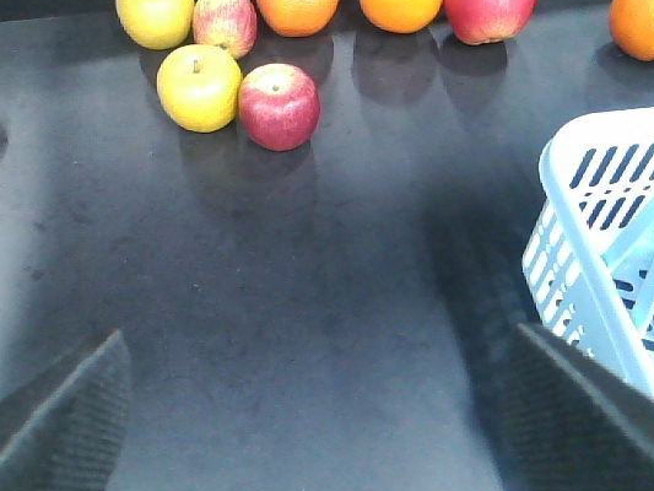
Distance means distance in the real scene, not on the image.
I want to know how far pixel (179, 449) is from pixel (560, 316). Tell me briefly. Answer: Looks like 285 millimetres.
Would pixel (452, 388) be more than 300 millimetres from the camera in this shot? Answer: Yes.
Tell me whether pixel (179, 449) is closer to the camera than pixel (80, 188). Answer: Yes.
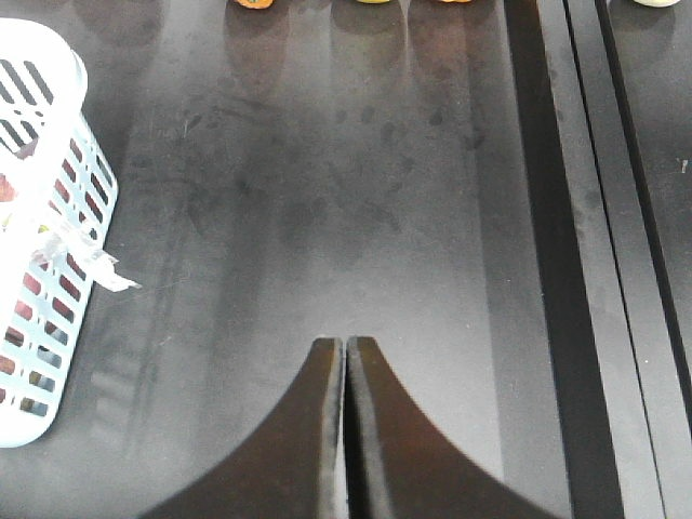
I want to know how far pixel (261, 482) is from pixel (640, 330). Tell me briefly. Answer: Looks like 368 millimetres.
Would pixel (640, 330) be more than 700 millimetres from the camera in this shot? Answer: No.
Tell me whether pixel (406, 50) is closer to the camera than pixel (216, 443). Answer: No.
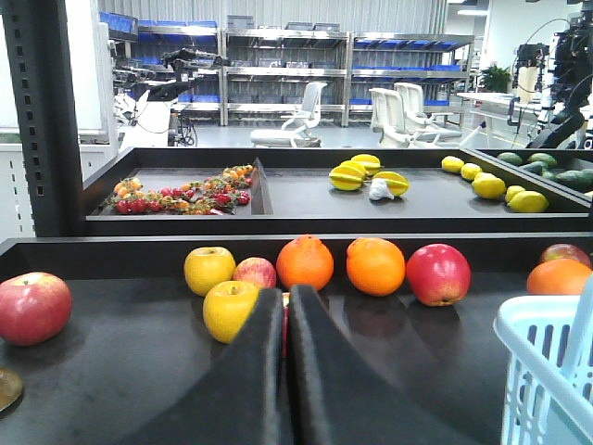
I want to know how far pixel (339, 224) is from pixel (341, 192). Tell me briefly. Answer: Looks like 406 millimetres.
Would pixel (94, 34) be more than 800 millimetres from the camera in this shot? Answer: Yes.
Tell me whether pixel (341, 192) is closer to the camera than pixel (339, 224). Answer: No.
